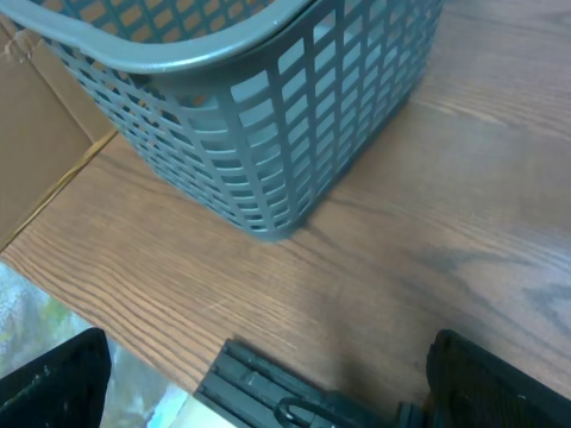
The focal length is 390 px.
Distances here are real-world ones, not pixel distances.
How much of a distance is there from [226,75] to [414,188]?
311 mm

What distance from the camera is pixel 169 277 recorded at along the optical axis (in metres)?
0.441

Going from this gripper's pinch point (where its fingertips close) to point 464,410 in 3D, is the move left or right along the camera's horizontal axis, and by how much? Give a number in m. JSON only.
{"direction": "right", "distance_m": 0.044}

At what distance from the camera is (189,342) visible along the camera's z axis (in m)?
0.394

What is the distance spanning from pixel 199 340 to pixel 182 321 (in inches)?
1.18

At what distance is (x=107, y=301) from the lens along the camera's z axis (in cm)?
43.5

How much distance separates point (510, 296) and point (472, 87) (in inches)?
11.75

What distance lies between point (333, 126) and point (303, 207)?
10.0 centimetres

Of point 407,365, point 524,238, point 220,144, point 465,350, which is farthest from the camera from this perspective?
point 524,238

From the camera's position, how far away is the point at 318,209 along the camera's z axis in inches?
18.08

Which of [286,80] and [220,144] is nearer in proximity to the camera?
[286,80]

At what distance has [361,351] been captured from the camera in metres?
0.366

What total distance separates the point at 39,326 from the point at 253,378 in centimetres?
44.4

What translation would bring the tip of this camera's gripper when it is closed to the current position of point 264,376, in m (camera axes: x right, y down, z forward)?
(-0.013, 0.114, 0.256)

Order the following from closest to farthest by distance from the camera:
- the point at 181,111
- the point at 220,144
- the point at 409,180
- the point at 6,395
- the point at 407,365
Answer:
the point at 6,395 < the point at 181,111 < the point at 220,144 < the point at 407,365 < the point at 409,180

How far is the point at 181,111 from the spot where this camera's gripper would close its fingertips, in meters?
0.186

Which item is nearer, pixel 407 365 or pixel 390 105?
pixel 407 365

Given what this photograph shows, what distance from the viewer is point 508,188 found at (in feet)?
1.438

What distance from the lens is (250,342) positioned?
0.385 meters

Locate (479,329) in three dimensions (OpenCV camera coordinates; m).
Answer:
(0.178, 0.106, 0.362)

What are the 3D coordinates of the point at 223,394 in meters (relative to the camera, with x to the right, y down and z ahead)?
(-0.056, 0.162, 0.343)

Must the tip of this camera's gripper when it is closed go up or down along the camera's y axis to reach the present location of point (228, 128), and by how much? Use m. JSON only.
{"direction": "up", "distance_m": 0.089}

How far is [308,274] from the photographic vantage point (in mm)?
417

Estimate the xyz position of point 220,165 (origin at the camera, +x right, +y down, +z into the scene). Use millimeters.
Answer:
(-51, -38, 302)

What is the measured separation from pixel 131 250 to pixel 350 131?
0.974 feet

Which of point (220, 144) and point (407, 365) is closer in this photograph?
point (220, 144)

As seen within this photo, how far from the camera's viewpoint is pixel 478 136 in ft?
1.590
